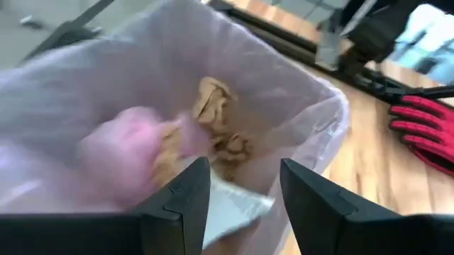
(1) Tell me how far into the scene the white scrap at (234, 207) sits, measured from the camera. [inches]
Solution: 6
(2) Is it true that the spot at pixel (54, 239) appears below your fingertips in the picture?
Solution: yes
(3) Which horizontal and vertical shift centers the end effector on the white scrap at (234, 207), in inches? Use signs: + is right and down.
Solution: (0, 2)
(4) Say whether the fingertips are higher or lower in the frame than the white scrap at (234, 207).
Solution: higher
